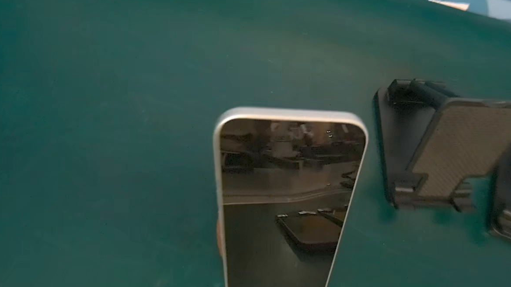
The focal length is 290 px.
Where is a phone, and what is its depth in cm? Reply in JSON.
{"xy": [288, 156], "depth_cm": 12.6}
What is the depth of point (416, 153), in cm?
21.9
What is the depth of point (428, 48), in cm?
31.4
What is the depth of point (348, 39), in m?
0.310
